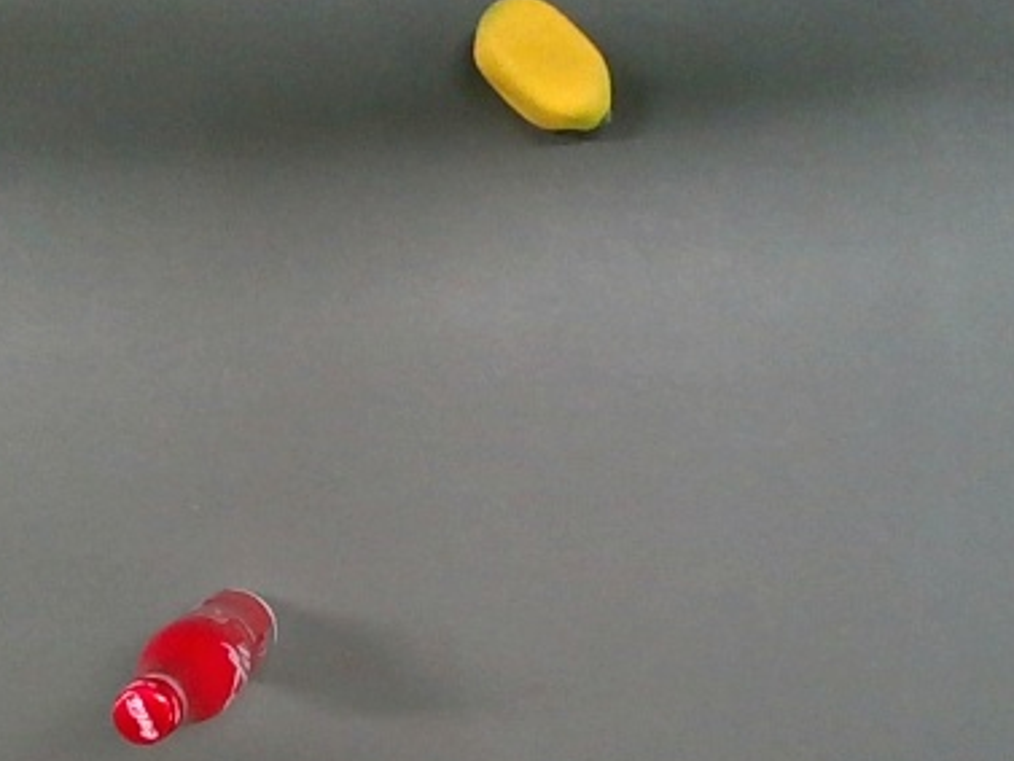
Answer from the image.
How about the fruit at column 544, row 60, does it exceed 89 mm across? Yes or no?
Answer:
No
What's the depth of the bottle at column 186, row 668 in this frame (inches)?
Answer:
From the viewpoint of this photo, the bottle at column 186, row 668 is 19.3 in away.
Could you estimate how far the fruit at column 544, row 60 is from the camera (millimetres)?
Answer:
From where the picture was taken, the fruit at column 544, row 60 is about 528 mm away.
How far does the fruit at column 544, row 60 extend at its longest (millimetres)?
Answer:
From one end to the other, the fruit at column 544, row 60 is roughly 83 mm.
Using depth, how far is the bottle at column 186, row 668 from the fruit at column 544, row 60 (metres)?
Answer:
The actual distance between the bottle at column 186, row 668 and the fruit at column 544, row 60 is close to 0.343 m.
